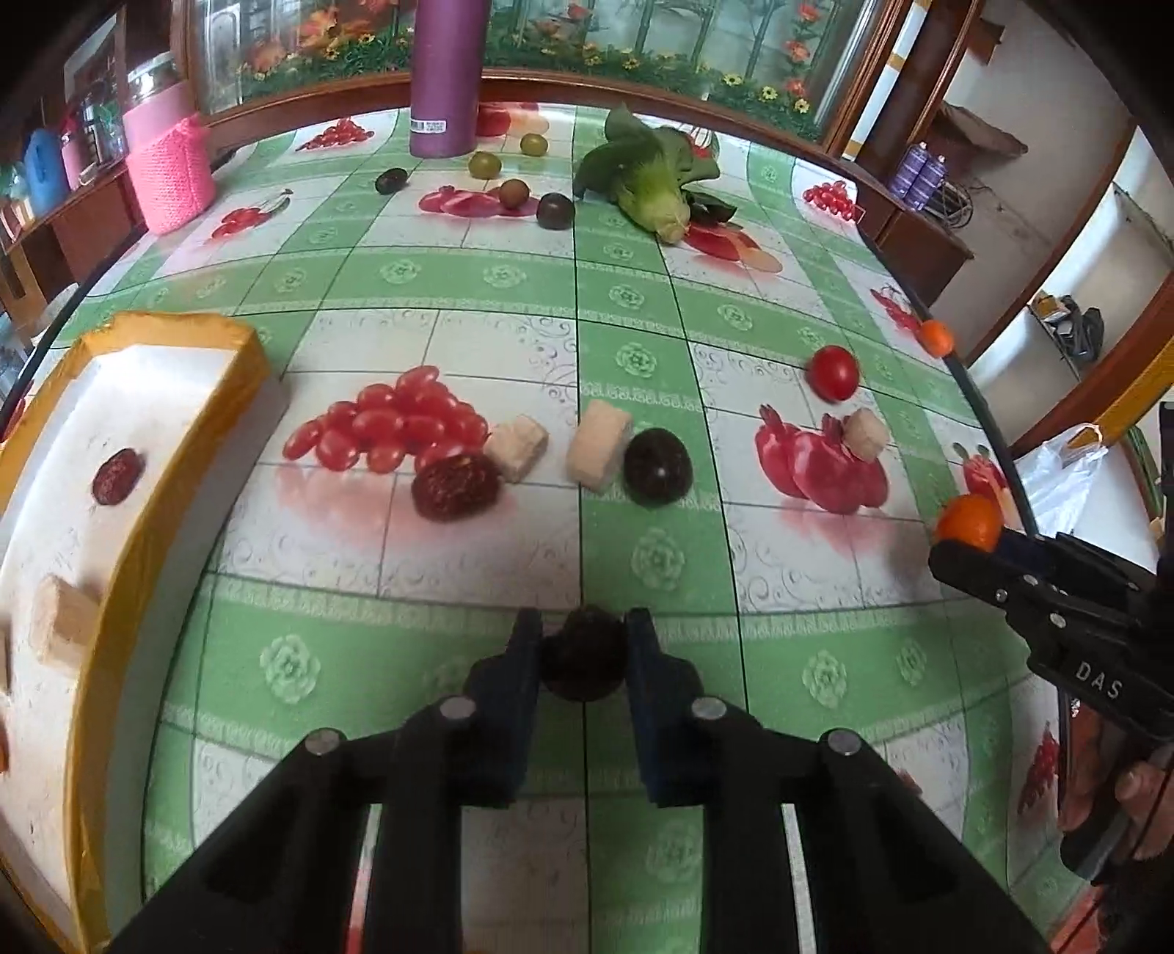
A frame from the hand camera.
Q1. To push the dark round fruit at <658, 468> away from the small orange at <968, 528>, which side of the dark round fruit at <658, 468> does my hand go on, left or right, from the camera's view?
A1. Right

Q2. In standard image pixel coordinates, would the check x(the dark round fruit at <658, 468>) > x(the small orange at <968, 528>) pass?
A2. No

